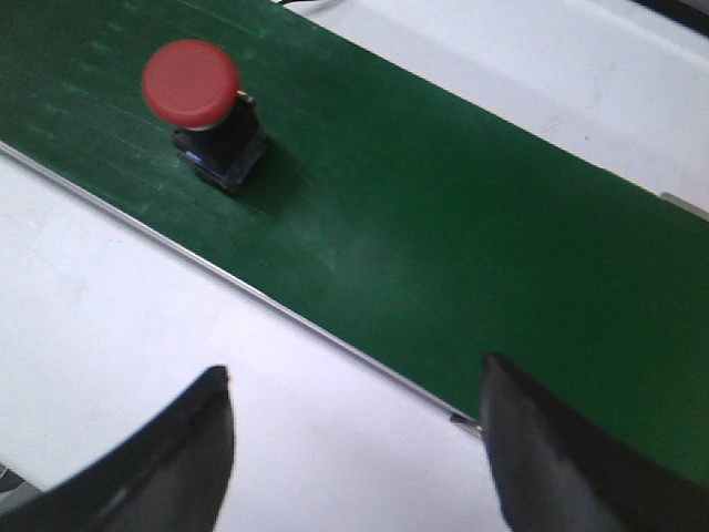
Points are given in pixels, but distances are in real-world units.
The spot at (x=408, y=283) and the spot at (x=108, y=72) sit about 20 centimetres from each other.
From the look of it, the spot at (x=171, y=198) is 28 centimetres from the camera.
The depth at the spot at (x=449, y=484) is 32 centimetres.
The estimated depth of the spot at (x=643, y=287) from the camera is 28 centimetres.
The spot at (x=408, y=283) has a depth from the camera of 27 centimetres.
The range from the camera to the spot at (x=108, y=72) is 30 centimetres.
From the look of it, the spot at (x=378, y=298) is 27 centimetres from the camera.
